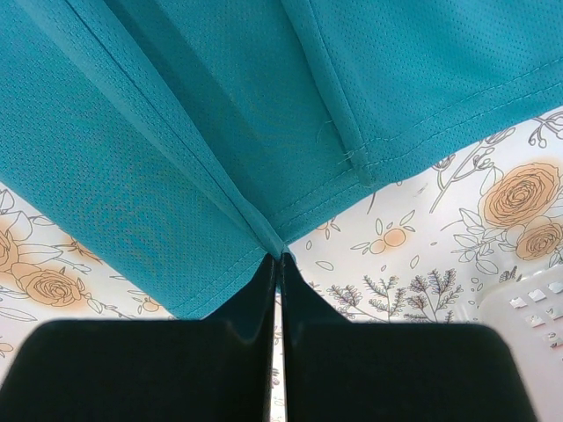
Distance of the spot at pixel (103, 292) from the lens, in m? It's about 0.179 metres away.
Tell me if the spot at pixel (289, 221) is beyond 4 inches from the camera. Yep
